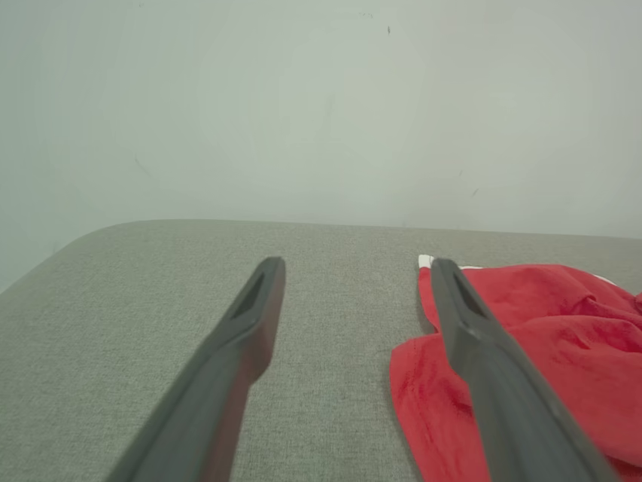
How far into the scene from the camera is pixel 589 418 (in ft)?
0.624

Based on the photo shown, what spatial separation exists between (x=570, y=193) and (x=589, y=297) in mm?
461

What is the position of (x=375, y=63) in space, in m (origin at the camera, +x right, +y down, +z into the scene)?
(0.087, -0.282, 0.580)

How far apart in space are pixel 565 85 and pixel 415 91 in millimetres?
253

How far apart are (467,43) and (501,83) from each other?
0.282ft

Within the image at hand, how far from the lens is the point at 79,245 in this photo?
0.468m

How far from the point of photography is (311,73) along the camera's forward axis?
23.25 inches

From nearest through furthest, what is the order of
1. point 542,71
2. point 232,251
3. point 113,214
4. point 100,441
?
point 100,441 < point 232,251 < point 542,71 < point 113,214

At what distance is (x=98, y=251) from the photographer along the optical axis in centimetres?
43.5

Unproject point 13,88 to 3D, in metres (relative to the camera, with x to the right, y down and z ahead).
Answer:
(-0.505, -0.251, 0.612)

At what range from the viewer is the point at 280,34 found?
569 mm

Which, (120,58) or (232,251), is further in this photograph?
(120,58)

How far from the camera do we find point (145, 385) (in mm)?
249

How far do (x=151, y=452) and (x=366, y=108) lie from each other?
61.6 centimetres

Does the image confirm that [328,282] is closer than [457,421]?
No

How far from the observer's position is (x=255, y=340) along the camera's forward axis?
8.2 centimetres

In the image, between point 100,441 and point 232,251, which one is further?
point 232,251

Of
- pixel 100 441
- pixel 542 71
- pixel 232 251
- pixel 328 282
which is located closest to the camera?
pixel 100 441

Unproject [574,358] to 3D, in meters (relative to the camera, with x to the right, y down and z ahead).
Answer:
(0.162, 0.075, 0.216)

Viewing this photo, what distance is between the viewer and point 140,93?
61.2cm

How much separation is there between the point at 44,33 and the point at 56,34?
21 millimetres

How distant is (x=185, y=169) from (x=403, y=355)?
0.553 metres

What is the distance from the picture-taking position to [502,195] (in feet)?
2.163
